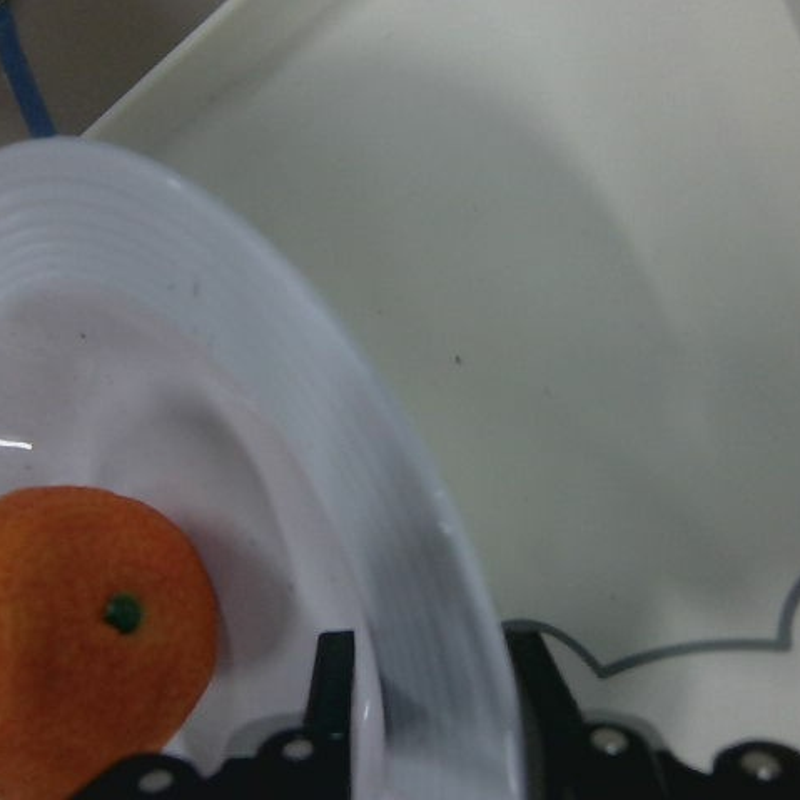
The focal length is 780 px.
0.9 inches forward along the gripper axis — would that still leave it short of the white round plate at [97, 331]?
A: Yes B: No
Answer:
B: No
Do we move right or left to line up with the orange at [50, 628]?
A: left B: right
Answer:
A: left
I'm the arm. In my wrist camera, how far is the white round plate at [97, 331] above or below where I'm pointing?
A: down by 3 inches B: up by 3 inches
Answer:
B: up by 3 inches
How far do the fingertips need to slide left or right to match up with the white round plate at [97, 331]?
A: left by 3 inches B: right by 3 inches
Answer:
A: left by 3 inches
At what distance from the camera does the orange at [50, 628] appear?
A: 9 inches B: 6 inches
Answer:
B: 6 inches
